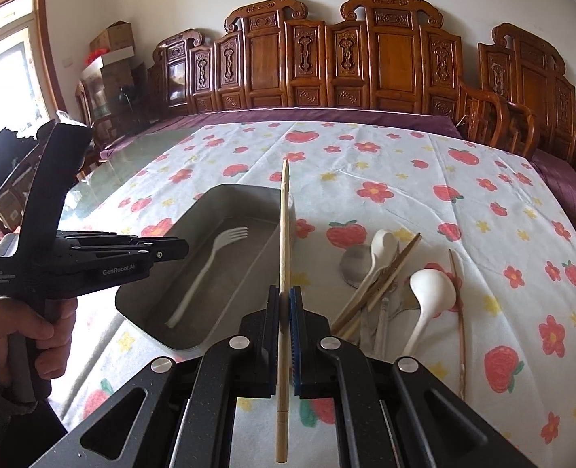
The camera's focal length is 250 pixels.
Looking at this photo, would you say the strawberry-print tablecloth at pixel (367, 154) is nearer to the camera than the spot at pixel (351, 64)?
=> Yes
How far away from the viewer does the metal spoon at pixel (352, 263) sit? No need to be exact.
=> 254 millimetres or so.
Farther one, the spot at pixel (341, 63) or the spot at pixel (473, 279)?
=> It would be the spot at pixel (341, 63).
